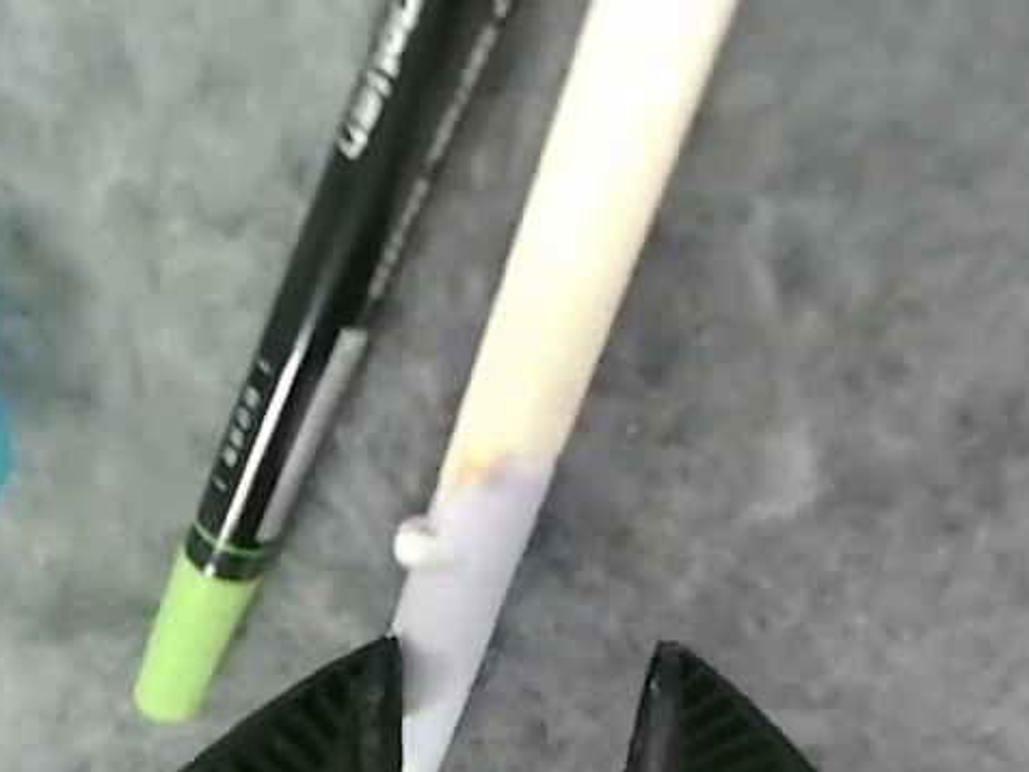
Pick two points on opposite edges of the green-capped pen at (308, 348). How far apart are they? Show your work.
Actual size ≈ 1.0 cm
Endpoints: (265, 330), (356, 369)
Size in the image = sqrt((356 - 265)^2 + (369 - 330)^2) = 99 px
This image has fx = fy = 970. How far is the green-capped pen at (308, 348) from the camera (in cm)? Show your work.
Distance = focal length * actual size / size in the image = 970 * 1.0 / 99 = 9.8 cm
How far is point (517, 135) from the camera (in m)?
0.100
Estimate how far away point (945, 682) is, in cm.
12.8
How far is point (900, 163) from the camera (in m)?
0.098
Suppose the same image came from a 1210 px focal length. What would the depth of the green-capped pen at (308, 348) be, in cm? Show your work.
Distance = focal length * actual size / size in the image = 1210 * 1.0 / 99 = 12.2 cm
